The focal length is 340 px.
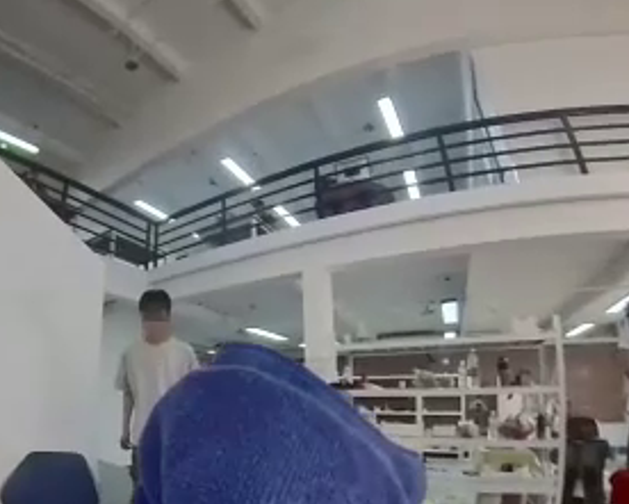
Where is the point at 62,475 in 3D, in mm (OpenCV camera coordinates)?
(-1000, 866, 933)

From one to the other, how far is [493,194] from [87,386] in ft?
11.400

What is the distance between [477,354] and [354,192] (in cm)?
209.4

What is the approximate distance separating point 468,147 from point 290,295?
9.457 feet

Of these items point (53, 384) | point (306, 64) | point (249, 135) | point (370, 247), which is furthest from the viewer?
point (249, 135)

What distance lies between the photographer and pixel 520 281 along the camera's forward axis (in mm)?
3897

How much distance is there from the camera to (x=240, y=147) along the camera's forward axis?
6403 mm

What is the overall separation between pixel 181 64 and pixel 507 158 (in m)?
4.862

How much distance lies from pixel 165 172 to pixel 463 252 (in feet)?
18.567

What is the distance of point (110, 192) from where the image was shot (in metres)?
5.882

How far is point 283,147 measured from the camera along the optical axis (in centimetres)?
654.8

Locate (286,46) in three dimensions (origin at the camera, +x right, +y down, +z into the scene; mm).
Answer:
(-264, -2841, 4779)

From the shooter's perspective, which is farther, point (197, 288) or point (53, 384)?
point (197, 288)

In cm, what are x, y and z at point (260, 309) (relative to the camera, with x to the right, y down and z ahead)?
(-84.2, 89.8, 550.4)

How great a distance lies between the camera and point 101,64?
498.6cm

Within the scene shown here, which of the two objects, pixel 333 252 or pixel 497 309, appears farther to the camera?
pixel 497 309

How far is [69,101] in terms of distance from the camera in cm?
529.6

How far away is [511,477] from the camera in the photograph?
2.481 meters

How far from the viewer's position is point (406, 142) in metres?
3.819

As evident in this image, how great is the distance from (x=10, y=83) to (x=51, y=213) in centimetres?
509.0

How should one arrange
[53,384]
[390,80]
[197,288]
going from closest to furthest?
[53,384] < [197,288] < [390,80]

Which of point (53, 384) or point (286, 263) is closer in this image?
point (53, 384)

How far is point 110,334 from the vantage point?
4.513 meters
